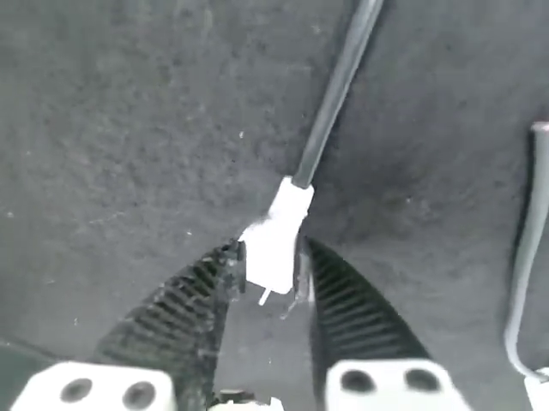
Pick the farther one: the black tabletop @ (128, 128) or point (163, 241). point (163, 241)
